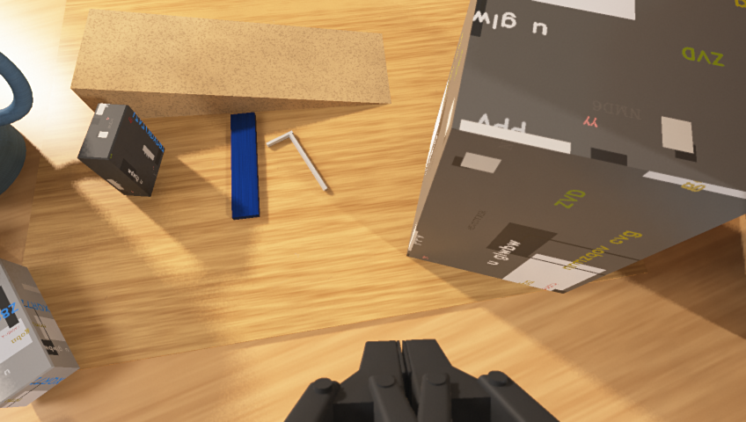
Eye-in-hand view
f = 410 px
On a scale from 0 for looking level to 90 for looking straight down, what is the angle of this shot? 67°
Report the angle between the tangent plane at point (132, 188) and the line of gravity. 0°
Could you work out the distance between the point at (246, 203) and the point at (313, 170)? 49 mm
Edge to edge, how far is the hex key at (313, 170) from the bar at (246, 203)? 7 mm
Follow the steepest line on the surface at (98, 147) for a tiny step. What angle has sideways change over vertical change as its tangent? 90°
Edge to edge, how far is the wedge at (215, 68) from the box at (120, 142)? 25 mm
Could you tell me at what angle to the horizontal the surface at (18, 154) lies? 90°
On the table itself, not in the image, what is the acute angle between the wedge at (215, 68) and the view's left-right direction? 5°
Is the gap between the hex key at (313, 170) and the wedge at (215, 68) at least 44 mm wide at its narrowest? no
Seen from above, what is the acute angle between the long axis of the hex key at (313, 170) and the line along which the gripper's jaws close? 60°
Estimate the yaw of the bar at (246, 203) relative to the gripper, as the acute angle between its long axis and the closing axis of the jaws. 84°
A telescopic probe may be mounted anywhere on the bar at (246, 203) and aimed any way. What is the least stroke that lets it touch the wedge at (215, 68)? 4 mm
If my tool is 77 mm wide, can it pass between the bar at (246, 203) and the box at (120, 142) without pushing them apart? no
